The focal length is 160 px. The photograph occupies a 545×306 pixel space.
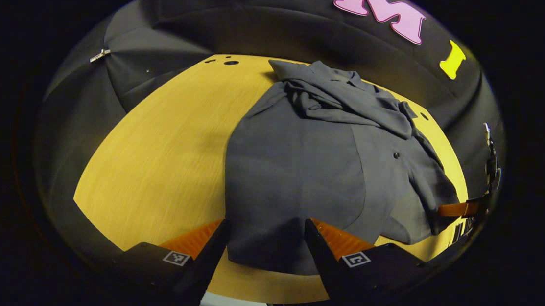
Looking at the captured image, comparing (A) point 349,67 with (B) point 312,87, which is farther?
(A) point 349,67

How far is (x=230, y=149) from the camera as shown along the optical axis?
204mm

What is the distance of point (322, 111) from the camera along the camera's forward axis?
273 mm

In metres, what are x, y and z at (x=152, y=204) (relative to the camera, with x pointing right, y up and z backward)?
(-0.147, -0.071, -0.140)

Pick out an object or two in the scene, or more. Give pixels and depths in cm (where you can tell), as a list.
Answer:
- yellow wooden table [161,159]: 18.3 cm
- dark grey buttoned garment [298,169]: 19.3 cm
- metal clip [100,55]

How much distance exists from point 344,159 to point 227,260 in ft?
0.68

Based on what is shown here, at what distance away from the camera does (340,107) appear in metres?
0.28

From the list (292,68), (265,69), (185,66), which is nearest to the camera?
(292,68)

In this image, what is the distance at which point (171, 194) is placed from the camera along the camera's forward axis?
0.505ft

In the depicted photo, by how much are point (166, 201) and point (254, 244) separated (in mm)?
115

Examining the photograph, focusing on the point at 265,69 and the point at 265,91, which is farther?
the point at 265,69

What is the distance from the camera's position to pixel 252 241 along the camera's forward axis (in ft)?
0.43

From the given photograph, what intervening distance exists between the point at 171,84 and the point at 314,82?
37.9cm

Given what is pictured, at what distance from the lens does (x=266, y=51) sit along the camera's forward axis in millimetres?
492

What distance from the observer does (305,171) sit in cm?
19.2

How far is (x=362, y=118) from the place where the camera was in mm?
271

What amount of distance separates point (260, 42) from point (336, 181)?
59.2cm

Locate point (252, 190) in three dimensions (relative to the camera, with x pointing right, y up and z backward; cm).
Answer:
(-2.1, -4.7, -16.7)
